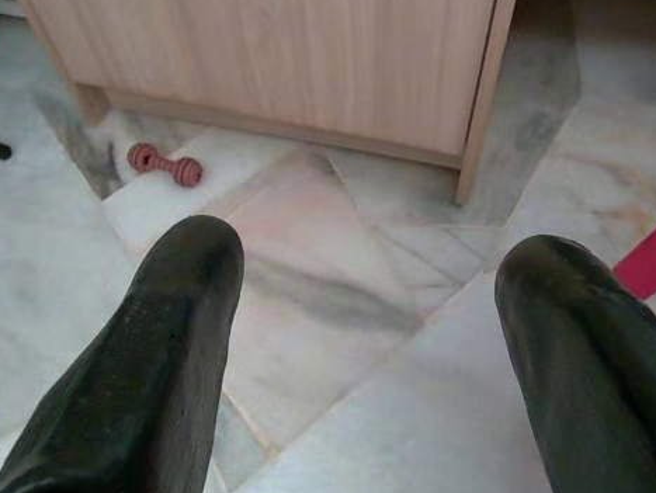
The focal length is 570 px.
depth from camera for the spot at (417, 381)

62.7 cm

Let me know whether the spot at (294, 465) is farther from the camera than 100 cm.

no

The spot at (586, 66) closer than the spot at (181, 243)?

no

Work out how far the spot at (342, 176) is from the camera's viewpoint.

79.8 cm

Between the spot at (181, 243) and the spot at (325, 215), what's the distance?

66.9 cm

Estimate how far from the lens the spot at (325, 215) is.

76.0 cm

